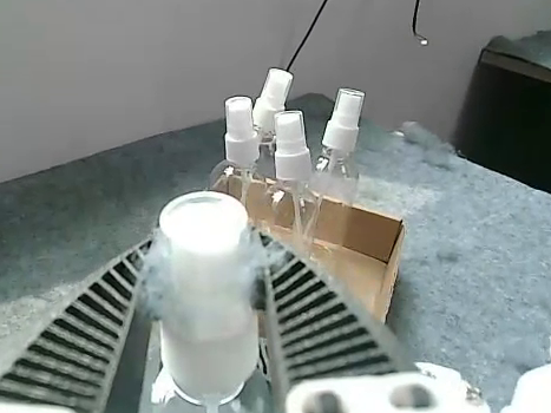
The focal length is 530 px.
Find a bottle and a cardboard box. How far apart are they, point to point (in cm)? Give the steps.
Bottle: at (273, 98), depth ≈ 39.2 cm
Cardboard box: at (367, 257), depth ≈ 44.7 cm
Offset in the image plane ≈ 15.3 cm
Depth offset = 44.7 − 39.2 = 5.5 cm
Distance = √(offset in the image plane² + depth offset²) = √(15.3² + 5.5²) = 16.3 cm
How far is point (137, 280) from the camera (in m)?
0.118
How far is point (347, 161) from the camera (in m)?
0.391
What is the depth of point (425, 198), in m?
0.546
